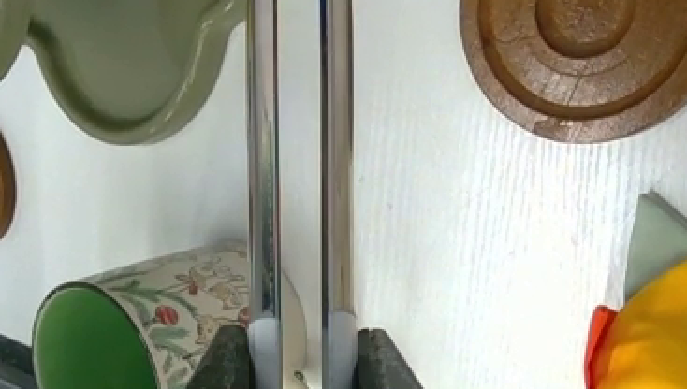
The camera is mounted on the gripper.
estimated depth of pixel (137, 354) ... 16.8 in
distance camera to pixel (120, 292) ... 14.8 in
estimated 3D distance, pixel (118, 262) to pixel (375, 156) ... 8.7 in
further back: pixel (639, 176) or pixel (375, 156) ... pixel (375, 156)
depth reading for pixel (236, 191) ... 18.4 in
